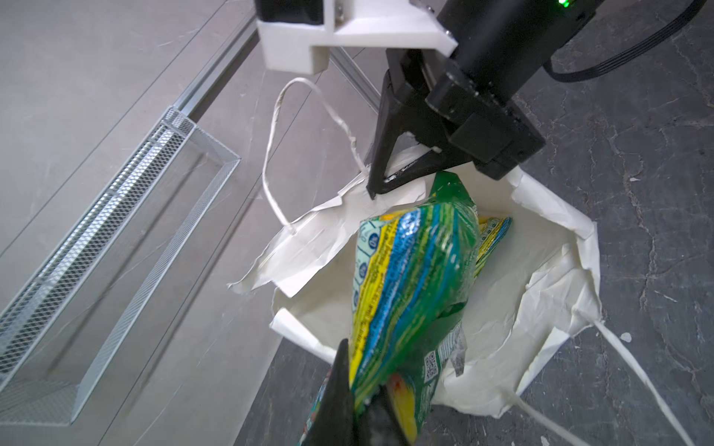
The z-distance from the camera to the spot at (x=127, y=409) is 0.458 m.
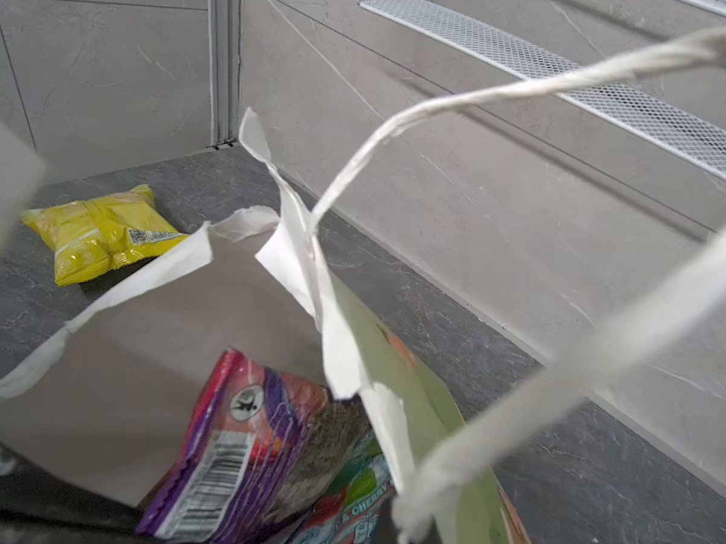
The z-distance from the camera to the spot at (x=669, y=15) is 0.340 m.
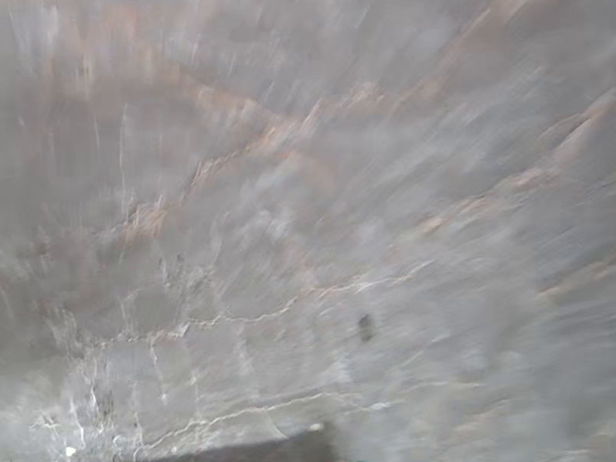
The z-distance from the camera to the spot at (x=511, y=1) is 0.253 m.
